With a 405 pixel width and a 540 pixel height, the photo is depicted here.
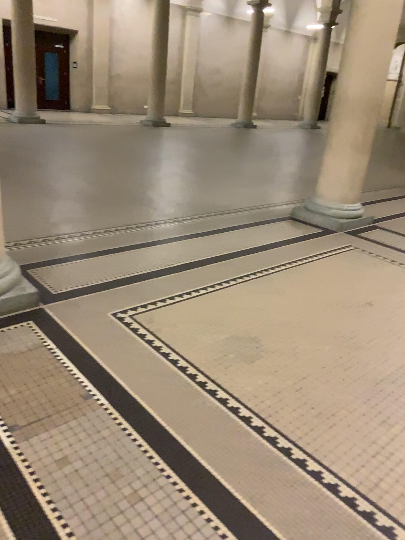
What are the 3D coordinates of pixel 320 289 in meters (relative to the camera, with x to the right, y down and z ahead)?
(0.95, 0.20, 3.59)

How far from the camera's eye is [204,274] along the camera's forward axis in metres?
3.67

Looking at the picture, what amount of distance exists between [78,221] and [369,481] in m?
3.66

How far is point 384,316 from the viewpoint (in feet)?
10.7

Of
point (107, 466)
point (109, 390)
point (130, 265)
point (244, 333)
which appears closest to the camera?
point (107, 466)

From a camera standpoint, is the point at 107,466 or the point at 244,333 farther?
the point at 244,333

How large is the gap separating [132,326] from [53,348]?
0.50 m

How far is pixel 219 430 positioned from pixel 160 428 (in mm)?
267

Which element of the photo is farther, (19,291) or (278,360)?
(19,291)

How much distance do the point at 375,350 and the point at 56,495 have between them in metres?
2.02

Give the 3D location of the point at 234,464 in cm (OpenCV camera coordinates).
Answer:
(13, 83, 185)

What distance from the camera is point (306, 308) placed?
3264 millimetres

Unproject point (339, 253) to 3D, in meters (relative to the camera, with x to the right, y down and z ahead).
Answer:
(1.36, -0.11, 4.43)

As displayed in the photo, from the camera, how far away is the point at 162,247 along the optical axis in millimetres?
4191

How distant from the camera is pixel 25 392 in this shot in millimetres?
2139

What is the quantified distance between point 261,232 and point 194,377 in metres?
2.75

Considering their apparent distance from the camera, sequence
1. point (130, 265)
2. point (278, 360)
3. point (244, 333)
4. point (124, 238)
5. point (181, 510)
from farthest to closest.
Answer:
point (124, 238) > point (130, 265) > point (244, 333) > point (278, 360) > point (181, 510)

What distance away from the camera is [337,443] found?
6.62ft

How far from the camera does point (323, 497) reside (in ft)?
5.73

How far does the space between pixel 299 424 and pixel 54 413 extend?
1.13m

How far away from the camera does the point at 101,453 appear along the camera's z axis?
1842 millimetres

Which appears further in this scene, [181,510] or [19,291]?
[19,291]

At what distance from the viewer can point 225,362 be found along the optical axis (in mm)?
2539
